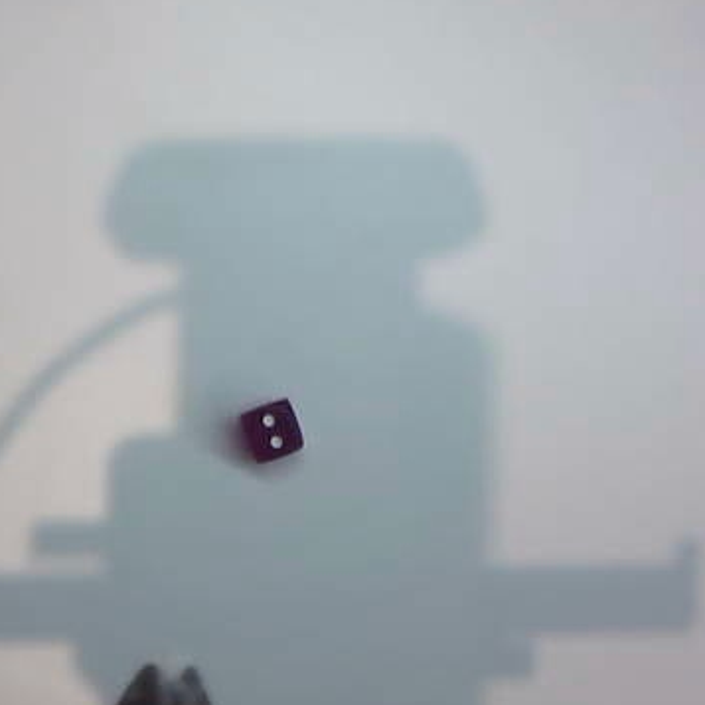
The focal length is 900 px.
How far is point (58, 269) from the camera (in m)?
0.21
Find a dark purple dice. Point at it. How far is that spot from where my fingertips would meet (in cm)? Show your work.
Where the fingertips would meet: pixel (168, 668), depth: about 9.6 cm
Dark purple dice: pixel (273, 435), depth: about 19.7 cm
Forward = object depth - fingertip depth = 19.7 - 9.6 = 10.1 cm
Right of the fingertips: about 1.4 cm
Down from the fingertips: about -1.2 cm
Distance = sqrt(forward^2 + right^2 + down^2) = sqrt(10.1^2 + 1.4^2 + (-1.2)^2) = 10.3 cm
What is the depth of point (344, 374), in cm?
21.1
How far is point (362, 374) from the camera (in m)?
0.21
